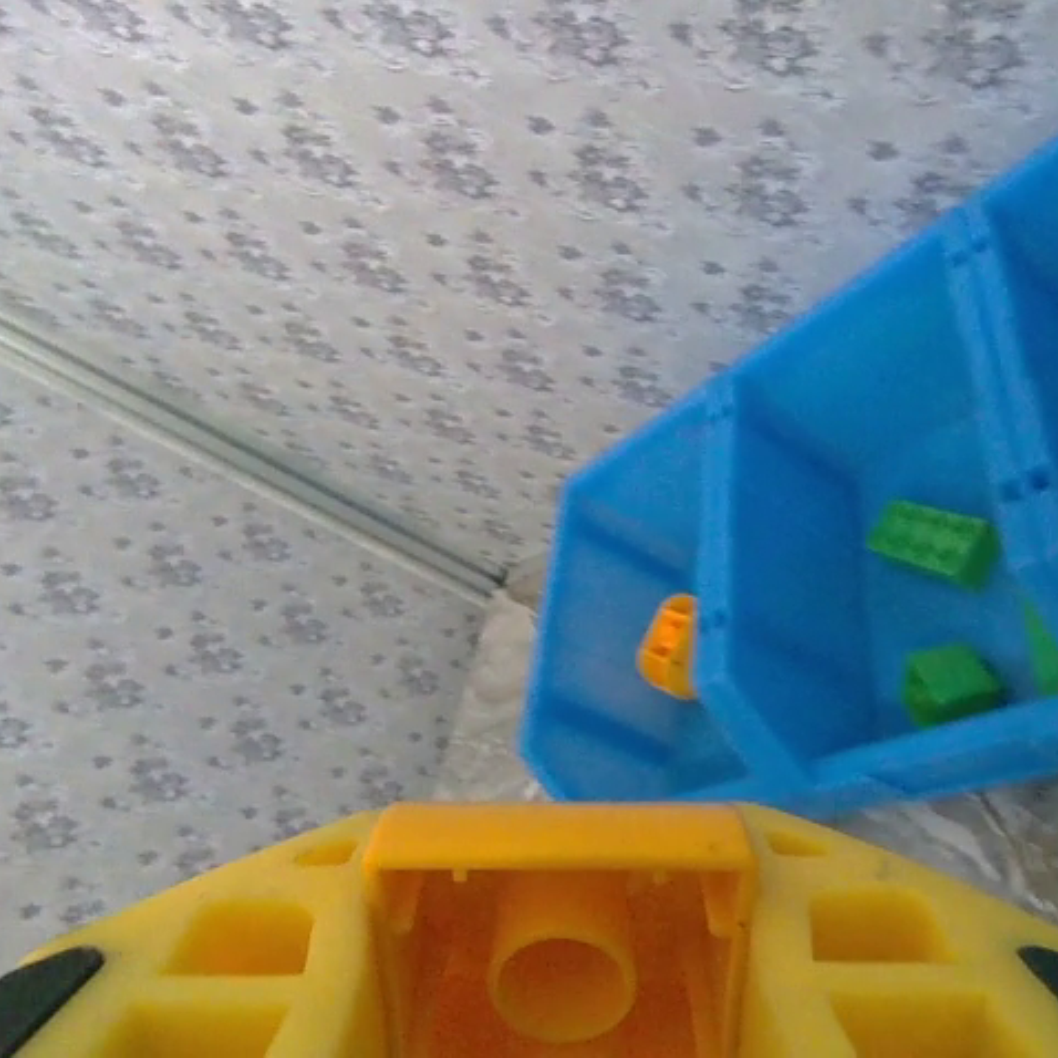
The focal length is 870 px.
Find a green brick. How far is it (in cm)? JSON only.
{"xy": [952, 547], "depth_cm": 42.9}
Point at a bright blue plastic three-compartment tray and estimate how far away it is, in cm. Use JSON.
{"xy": [1036, 370], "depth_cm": 33.5}
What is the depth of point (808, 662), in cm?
42.8
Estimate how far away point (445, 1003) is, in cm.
9.0
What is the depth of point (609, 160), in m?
0.46
